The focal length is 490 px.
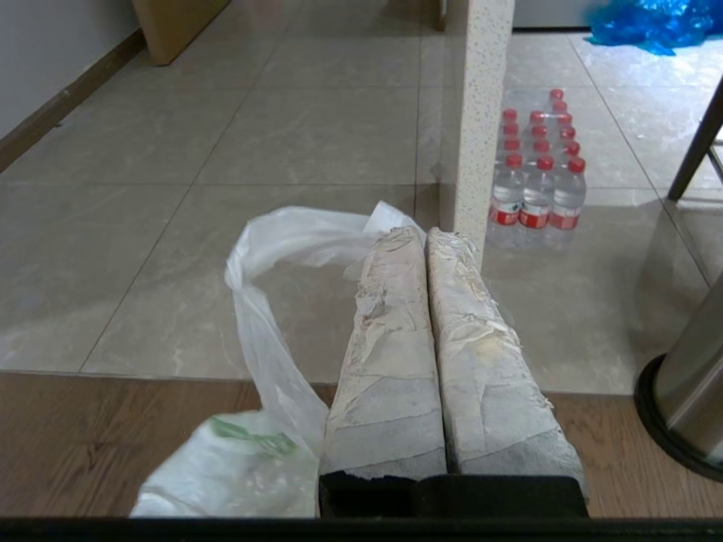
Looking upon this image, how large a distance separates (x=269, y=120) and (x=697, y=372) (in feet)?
4.46

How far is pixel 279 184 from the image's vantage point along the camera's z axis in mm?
1321

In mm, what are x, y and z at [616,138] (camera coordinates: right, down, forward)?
(745, -389, 1400)

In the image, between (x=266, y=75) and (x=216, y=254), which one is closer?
(x=216, y=254)

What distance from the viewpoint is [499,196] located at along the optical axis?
3.284 feet

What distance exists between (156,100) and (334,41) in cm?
79.1

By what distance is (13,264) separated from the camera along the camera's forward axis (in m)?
1.15

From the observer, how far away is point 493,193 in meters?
1.00

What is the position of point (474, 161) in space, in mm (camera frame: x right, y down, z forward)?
(127, -124, 550)

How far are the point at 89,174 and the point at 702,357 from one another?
1513 millimetres

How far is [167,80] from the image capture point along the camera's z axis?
187.5 cm

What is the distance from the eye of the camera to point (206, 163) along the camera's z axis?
1422 millimetres

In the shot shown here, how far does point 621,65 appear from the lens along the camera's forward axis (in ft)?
5.81

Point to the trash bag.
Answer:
(257, 422)

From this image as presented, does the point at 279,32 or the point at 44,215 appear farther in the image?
the point at 279,32

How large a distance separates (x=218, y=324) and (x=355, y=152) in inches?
26.83

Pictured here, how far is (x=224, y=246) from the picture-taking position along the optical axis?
114.2cm

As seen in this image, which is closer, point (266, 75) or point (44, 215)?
point (44, 215)
